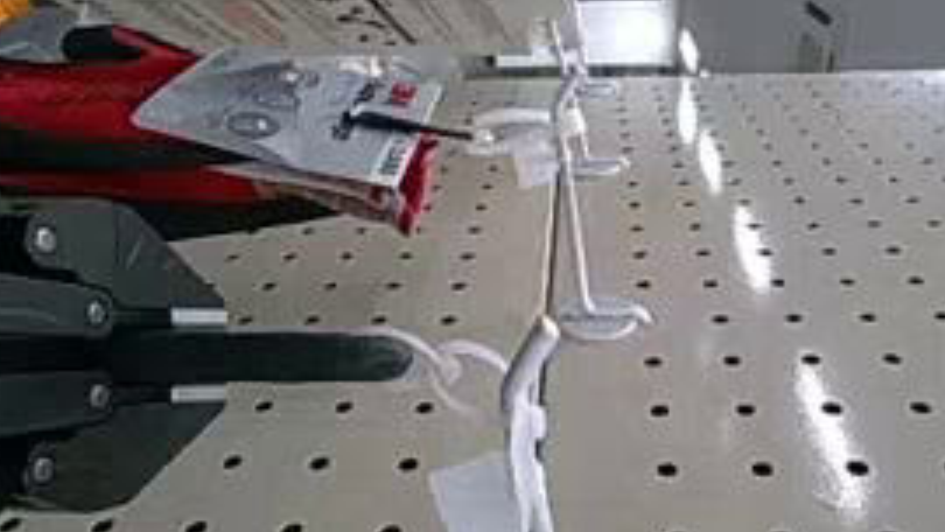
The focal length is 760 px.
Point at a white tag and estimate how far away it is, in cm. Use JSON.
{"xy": [470, 484], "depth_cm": 12.6}
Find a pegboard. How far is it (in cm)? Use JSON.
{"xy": [932, 397], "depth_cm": 25.6}
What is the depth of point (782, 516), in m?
0.216
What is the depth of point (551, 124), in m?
0.265
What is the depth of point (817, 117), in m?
0.513
